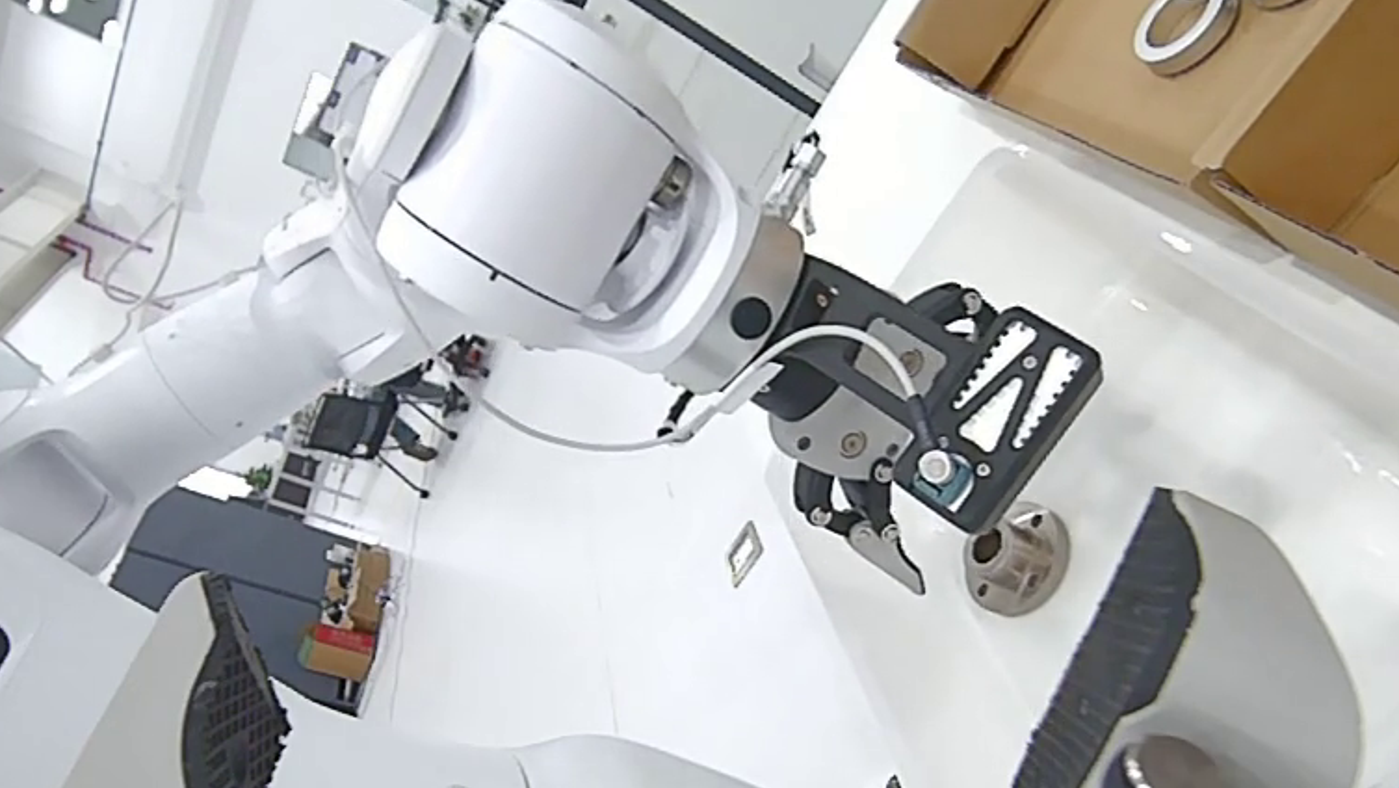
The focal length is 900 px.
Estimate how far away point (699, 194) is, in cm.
31.9
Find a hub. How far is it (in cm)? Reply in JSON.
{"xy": [1017, 554], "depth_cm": 41.0}
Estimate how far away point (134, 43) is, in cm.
539.7
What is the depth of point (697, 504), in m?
2.545
